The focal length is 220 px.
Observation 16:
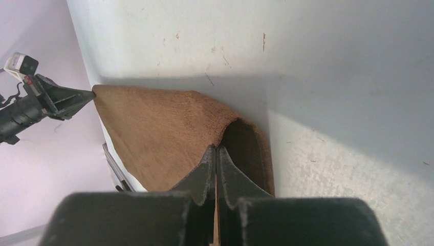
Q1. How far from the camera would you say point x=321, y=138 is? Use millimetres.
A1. 127

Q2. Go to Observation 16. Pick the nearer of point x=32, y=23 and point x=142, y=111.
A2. point x=142, y=111

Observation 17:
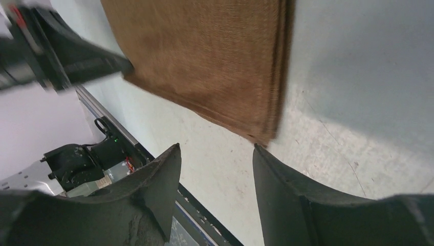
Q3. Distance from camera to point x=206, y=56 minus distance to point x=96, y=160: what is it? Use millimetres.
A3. -283

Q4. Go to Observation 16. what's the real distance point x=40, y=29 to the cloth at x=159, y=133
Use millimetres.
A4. 567

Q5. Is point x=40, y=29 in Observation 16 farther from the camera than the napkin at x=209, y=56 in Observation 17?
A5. Yes.

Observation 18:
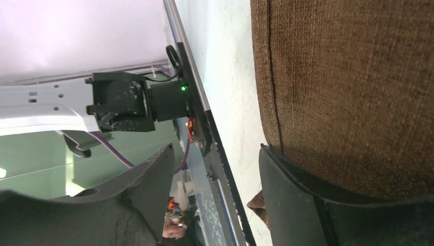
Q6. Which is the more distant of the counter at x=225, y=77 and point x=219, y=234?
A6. point x=219, y=234

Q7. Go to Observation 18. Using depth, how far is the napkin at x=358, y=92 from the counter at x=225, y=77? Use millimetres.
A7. 143

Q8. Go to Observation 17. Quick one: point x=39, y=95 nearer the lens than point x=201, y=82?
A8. No.

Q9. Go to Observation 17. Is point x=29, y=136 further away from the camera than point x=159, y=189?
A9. Yes.

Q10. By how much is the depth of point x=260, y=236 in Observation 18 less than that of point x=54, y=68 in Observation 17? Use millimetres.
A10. 61

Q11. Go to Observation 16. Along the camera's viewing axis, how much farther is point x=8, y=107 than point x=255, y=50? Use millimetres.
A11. 311

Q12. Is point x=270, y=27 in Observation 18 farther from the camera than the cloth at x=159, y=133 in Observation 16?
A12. No.

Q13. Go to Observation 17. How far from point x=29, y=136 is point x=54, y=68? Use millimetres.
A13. 551

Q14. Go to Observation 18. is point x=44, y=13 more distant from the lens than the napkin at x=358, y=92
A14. Yes.

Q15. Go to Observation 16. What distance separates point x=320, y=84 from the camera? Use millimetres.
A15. 117

